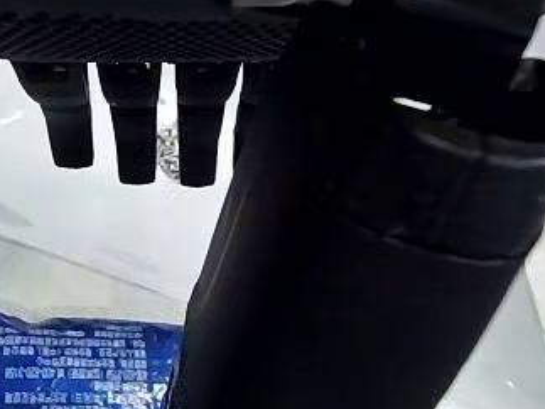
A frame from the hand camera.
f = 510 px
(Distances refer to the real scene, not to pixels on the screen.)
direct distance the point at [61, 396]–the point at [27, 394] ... 0.5 in
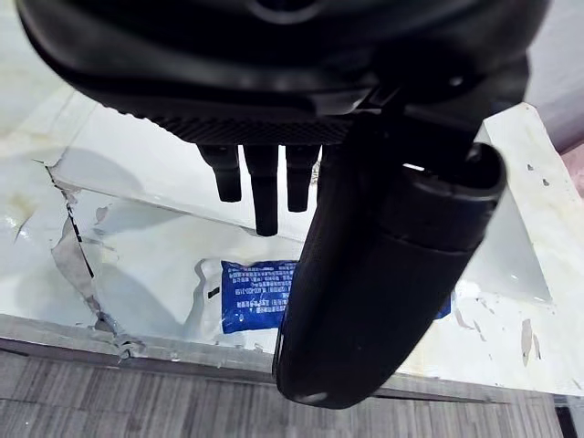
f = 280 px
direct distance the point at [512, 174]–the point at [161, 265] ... 19.6 in
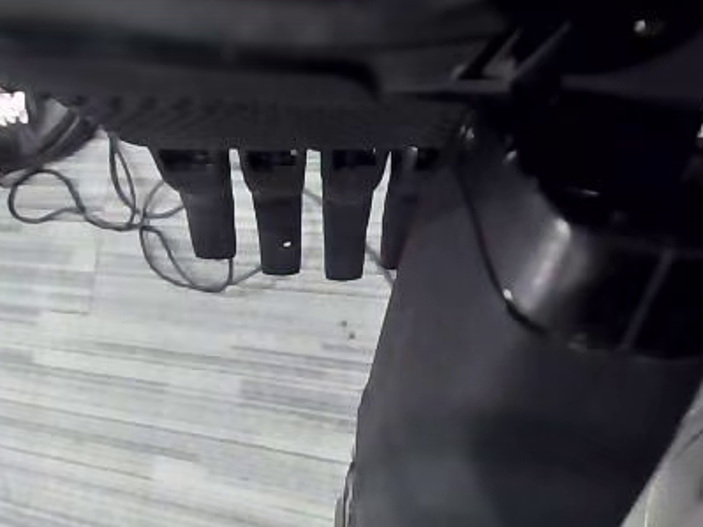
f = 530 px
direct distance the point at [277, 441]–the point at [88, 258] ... 15.1 in
